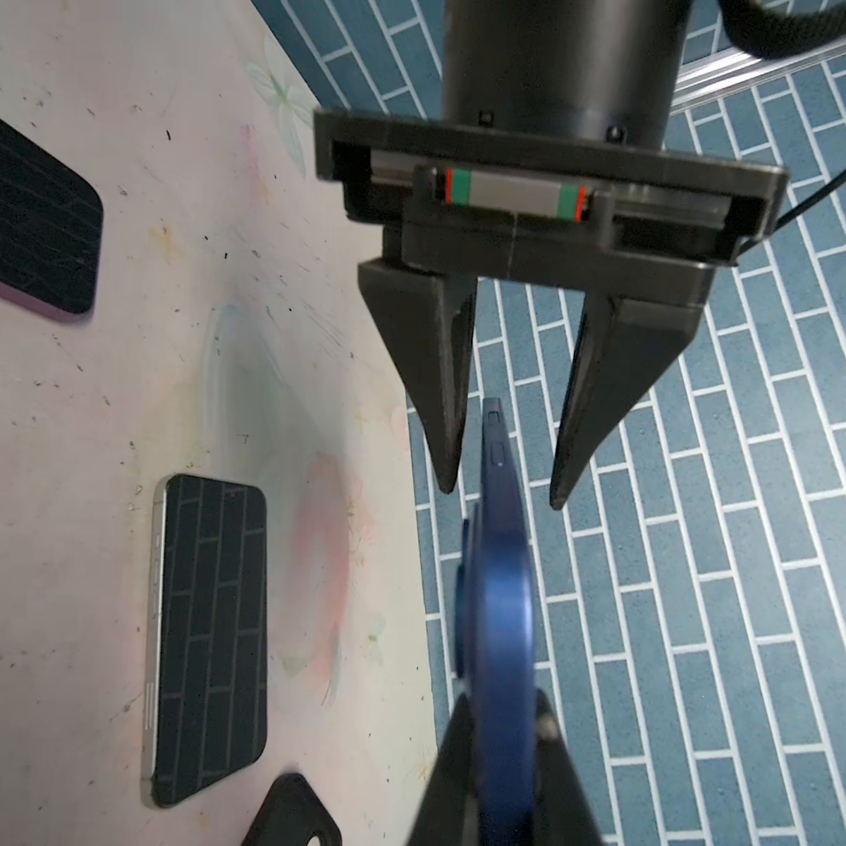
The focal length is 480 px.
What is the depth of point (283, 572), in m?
0.327
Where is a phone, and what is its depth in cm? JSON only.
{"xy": [204, 697], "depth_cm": 24.5}
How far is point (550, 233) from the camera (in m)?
0.100
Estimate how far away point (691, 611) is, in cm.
50.1
